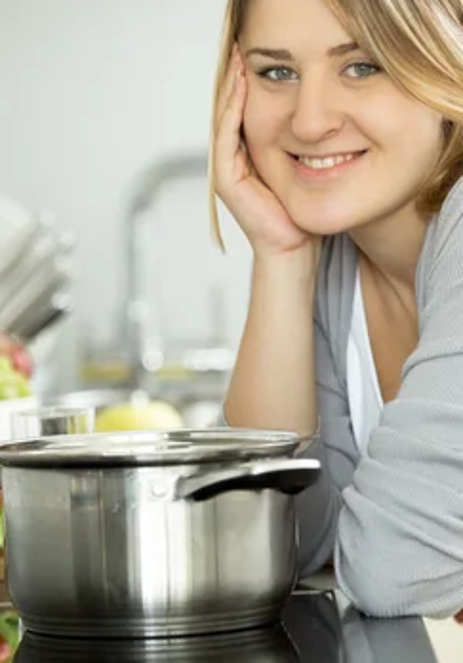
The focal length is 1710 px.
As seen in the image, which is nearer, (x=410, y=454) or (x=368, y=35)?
(x=410, y=454)

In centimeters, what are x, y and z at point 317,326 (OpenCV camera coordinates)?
(8, 0, 169)

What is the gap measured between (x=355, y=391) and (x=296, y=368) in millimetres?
61

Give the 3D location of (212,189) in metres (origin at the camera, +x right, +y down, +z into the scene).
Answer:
(-0.02, -0.14, 1.73)

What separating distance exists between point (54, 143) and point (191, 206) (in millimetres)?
334

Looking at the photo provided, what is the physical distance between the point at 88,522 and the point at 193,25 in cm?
278

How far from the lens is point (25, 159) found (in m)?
3.76

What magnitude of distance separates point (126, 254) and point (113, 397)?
431 mm

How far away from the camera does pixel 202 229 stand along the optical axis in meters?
3.73

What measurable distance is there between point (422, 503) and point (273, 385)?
435 mm

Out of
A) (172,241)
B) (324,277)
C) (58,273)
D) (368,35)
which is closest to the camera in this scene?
(368,35)

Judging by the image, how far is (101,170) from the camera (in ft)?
12.3

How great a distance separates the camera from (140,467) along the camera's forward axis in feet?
3.54

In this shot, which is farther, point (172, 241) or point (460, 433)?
point (172, 241)

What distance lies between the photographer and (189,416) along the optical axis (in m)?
3.15

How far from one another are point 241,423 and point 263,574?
497 mm

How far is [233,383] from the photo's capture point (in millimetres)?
1647

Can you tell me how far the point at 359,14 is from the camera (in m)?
1.43

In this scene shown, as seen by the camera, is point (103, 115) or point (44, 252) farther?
point (103, 115)

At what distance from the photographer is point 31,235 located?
2661 mm

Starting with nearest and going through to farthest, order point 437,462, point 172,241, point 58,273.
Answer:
point 437,462 → point 58,273 → point 172,241

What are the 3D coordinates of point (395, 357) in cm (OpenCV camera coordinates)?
(16, 2, 165)

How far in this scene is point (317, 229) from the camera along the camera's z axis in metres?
1.56
